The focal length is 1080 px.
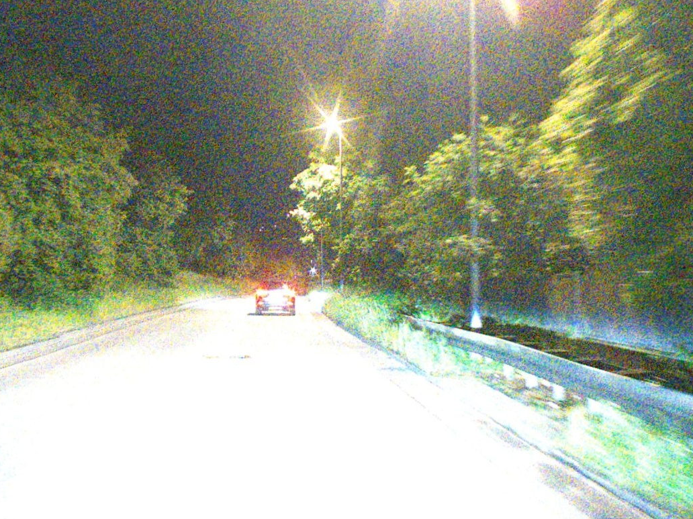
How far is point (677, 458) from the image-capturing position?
7808mm

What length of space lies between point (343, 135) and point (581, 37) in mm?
45170

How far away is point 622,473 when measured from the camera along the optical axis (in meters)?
8.09

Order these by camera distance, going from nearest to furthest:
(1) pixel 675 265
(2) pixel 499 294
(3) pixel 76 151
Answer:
1. (1) pixel 675 265
2. (2) pixel 499 294
3. (3) pixel 76 151

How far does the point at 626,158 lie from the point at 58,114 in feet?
84.0

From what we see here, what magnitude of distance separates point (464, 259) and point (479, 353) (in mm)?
2651

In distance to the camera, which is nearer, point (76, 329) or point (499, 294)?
point (499, 294)

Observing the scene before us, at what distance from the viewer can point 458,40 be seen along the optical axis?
33.1 metres

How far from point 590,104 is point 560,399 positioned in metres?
5.18

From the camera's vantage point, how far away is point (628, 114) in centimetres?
719

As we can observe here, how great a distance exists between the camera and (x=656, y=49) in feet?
24.8

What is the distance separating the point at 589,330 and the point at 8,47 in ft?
96.8

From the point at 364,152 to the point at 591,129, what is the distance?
45.9 m

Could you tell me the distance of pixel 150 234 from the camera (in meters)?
52.6

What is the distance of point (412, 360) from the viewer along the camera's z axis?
62.5ft

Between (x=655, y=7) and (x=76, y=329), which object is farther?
(x=76, y=329)

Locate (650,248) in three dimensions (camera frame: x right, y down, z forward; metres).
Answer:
(2.04, -0.07, 7.40)

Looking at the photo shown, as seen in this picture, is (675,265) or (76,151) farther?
(76,151)

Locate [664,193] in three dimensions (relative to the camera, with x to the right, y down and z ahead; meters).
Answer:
(2.19, -0.43, 7.61)

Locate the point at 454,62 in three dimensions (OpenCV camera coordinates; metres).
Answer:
(3.21, -5.58, 32.57)

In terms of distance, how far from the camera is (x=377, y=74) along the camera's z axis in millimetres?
54804

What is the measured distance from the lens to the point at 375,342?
83.8ft

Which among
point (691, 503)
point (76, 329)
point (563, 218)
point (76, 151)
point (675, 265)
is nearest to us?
point (691, 503)
